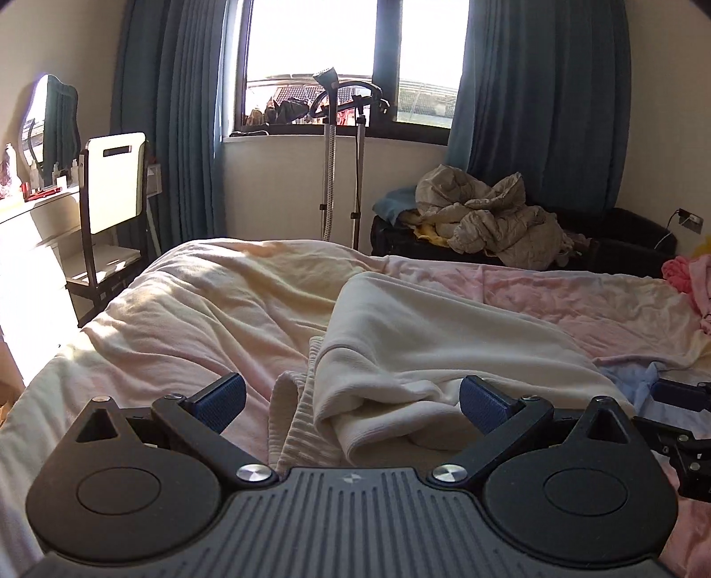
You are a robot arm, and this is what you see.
distance between the point at [439, 92] and the white-backed chair at pixel [116, 187] (metres)	1.68
garment steamer position in the image	[329, 163]
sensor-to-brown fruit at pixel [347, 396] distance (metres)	Not in frame
pink bed cover in frame	Yes
